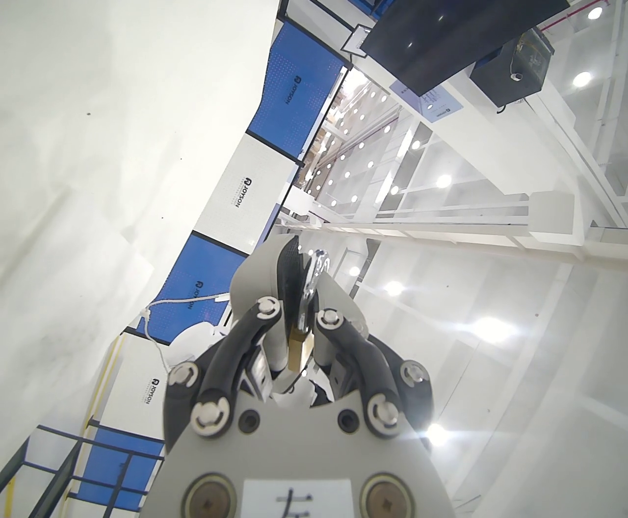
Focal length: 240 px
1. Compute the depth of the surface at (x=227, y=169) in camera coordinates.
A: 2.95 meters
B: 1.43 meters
A
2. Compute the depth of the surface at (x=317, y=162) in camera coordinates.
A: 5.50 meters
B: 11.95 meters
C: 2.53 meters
B
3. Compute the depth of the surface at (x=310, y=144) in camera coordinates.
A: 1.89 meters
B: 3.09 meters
B
